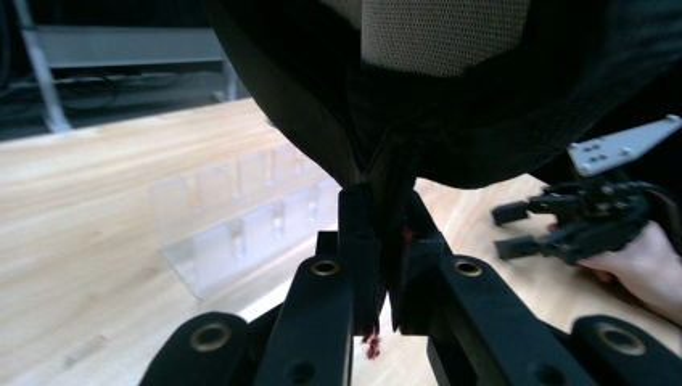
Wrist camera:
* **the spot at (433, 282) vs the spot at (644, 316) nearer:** spot at (433, 282)
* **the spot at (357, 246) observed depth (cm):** 7.9
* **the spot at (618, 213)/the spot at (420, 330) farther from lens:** spot at (618, 213)
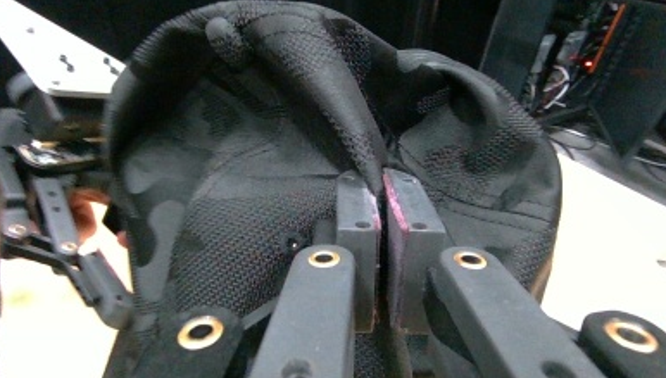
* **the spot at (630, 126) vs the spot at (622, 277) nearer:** spot at (622, 277)
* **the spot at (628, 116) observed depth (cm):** 136.6
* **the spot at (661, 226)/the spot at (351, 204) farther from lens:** spot at (661, 226)
